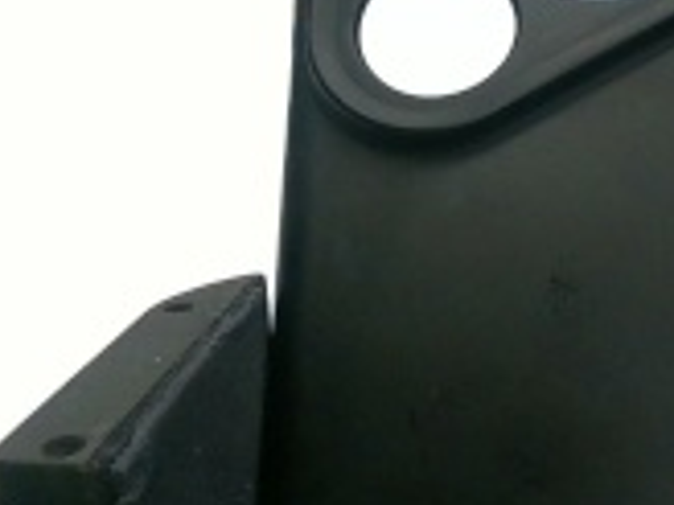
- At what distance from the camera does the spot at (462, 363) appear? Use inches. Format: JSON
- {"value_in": 3.4}
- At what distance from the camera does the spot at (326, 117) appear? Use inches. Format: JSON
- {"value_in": 3.8}
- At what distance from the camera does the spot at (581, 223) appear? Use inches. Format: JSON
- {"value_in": 3.4}
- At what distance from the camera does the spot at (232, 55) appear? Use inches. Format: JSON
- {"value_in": 12.8}
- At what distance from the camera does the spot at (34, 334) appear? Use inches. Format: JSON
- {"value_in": 8.7}
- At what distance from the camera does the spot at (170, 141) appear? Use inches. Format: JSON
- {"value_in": 11.2}
